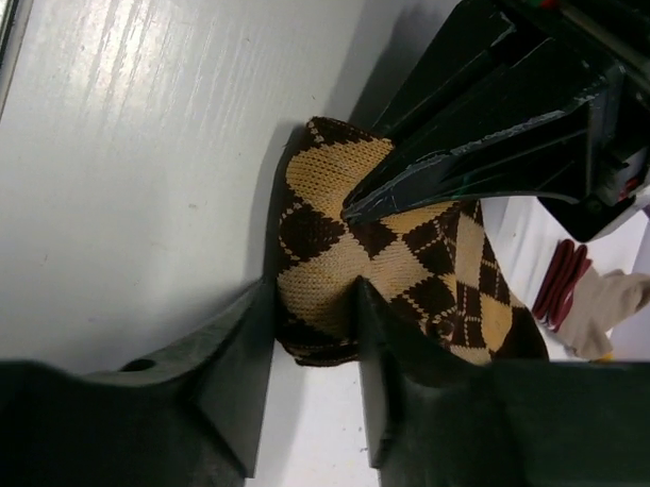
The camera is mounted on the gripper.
Of the spot at (x=326, y=6) and the spot at (x=1, y=288), the one in front from the camera's view is the spot at (x=1, y=288).
When the spot at (x=427, y=346) and the spot at (x=101, y=288) are compared by distance to the camera, the closer is the spot at (x=427, y=346).
The camera sees the spot at (x=84, y=55) at a depth of 0.102 m.
From where the picture was taken, the spot at (x=98, y=240) is about 0.113 m away.
In camera coordinates, the spot at (x=123, y=350) has a depth of 0.125 m.
